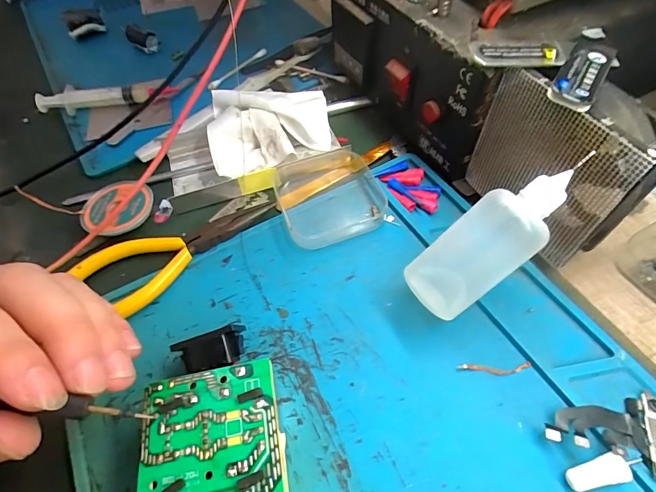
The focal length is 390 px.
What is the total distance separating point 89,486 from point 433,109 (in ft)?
0.838

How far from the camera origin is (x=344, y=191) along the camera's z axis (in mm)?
260

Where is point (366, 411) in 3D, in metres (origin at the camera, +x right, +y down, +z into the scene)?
(0.018, 0.078, 0.183)

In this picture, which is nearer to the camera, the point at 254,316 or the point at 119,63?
the point at 254,316

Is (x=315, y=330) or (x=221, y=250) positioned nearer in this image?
(x=315, y=330)

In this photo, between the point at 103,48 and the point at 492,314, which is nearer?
the point at 492,314

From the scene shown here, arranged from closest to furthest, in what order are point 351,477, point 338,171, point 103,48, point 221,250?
point 351,477, point 221,250, point 338,171, point 103,48

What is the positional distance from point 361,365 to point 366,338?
0.046 feet

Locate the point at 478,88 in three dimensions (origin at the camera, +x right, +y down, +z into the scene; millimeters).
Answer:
(77, -80, 198)

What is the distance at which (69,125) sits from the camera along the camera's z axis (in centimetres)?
32.3

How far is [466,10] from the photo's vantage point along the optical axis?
0.709 feet

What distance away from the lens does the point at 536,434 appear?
0.173m

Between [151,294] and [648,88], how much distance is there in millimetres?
373

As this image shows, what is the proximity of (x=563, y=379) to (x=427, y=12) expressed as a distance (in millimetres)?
206

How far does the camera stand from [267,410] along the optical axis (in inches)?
6.45

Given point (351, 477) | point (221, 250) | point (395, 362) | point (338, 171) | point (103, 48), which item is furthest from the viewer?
point (103, 48)

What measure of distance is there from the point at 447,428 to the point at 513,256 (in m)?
0.084

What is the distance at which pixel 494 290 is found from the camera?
21.1cm

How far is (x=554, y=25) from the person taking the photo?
205mm

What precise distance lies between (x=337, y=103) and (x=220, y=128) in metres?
0.092

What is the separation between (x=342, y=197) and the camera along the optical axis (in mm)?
257

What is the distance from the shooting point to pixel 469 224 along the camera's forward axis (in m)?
0.182

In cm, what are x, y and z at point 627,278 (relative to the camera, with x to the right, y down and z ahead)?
(16.9, 1.8, 21.9)
